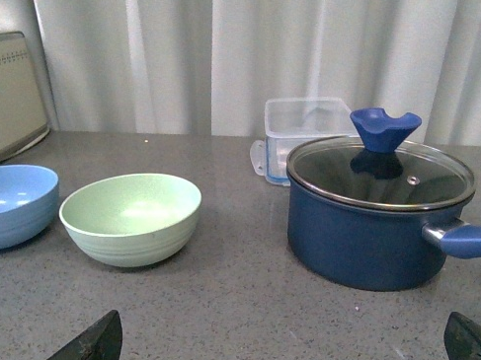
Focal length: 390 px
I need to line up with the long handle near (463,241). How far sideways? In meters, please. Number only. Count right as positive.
+0.147
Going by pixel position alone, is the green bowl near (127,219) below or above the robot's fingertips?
above
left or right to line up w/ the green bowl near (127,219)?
left
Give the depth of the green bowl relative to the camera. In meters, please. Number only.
0.429
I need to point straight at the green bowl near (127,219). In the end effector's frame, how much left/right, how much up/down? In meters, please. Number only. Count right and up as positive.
-0.135, -0.132
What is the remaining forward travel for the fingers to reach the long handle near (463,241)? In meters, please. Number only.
0.162
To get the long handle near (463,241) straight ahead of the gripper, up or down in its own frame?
down
